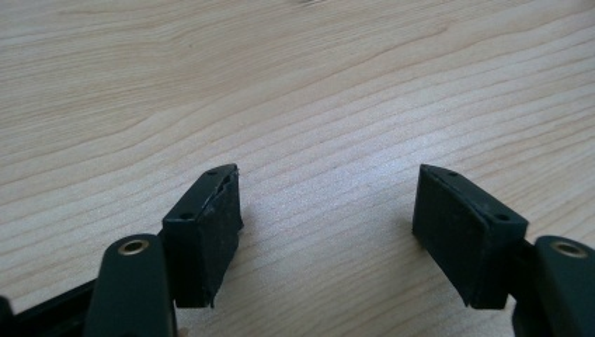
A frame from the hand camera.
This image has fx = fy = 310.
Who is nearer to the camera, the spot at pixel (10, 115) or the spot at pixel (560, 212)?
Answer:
spot at pixel (560, 212)
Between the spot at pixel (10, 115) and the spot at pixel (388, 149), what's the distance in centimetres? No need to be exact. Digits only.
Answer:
16
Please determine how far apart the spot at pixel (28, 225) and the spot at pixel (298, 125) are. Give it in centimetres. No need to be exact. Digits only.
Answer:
10
